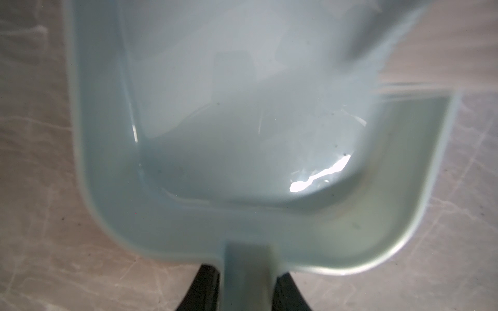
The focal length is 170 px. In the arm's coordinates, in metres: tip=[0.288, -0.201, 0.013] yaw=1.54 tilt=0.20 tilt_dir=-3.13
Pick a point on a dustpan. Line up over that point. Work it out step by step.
Dustpan: pixel (251, 166)
Going straight down, the gripper lands at: (241, 249)
Error right in the image: about 0.005 m
Error up in the image: about 0.045 m
Image right, in the arm's axes = (cos(yaw), sin(yaw)) = (cos(1.54), sin(1.54)) = (0.031, 1.000)
Image up, in the arm's axes = (-sin(yaw), cos(yaw)) = (-1.000, 0.031)
Move = error right * image right + error up * image up = 0.005 * (0.031, 1.000) + 0.045 * (-1.000, 0.031) = (-0.045, 0.006) m
Target = tip + move = (0.288, -0.201) + (-0.045, 0.006) = (0.243, -0.195) m
Distance to move = sqrt((-0.045)^2 + 0.006^2) = 0.045 m
Already lined up (within 0.02 m)? 0.045 >= 0.02, so no
